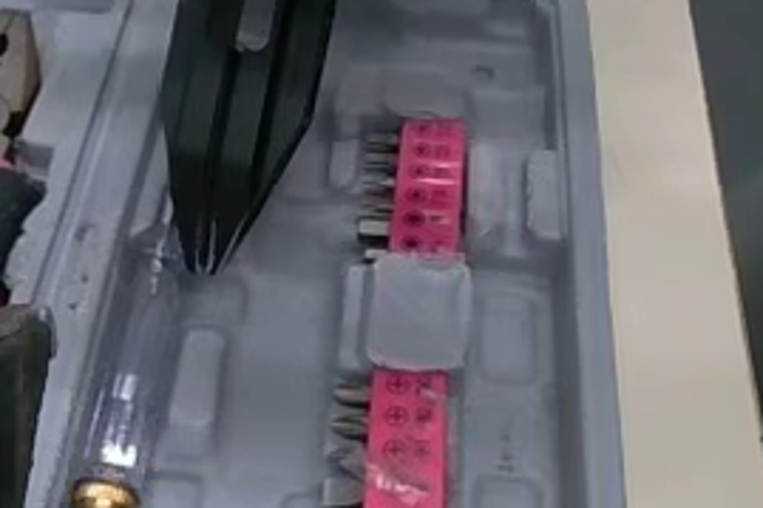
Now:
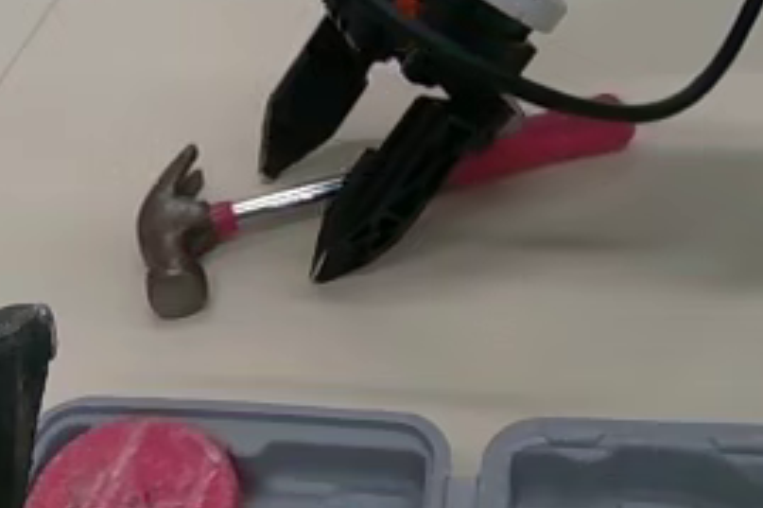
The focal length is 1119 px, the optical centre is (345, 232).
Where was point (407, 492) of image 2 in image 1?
[103, 6]
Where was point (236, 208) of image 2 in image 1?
out of view
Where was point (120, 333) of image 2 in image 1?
out of view
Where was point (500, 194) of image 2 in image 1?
out of view
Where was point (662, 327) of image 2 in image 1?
out of view
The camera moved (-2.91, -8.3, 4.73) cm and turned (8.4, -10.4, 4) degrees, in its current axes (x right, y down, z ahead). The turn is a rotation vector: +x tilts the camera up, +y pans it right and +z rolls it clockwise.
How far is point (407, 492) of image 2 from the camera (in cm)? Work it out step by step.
Same point in image 1: (103, 6)
Lens distortion: small
Without the rotation = (103, 6) rotated by (-8.4, 10.4, -4) degrees = (303, 186)
Shift in y = 186 − 492 = -306 px
Pixels from centre = 186 − 232 = -46 px
Depth = (focal length × move down − pixels from centre × move ahead) ÷ shift = (1119 × (-8.3) − (-46) × 4.73) ÷ (-306) = (-9287.7 − (-217.58)) ÷ (-306) = -9070.12 ÷ (-306) = 29.6 cm
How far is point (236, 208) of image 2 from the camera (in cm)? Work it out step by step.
Same point in image 1: out of view, so can't triangulate
Depth ≈ 39.3 cm
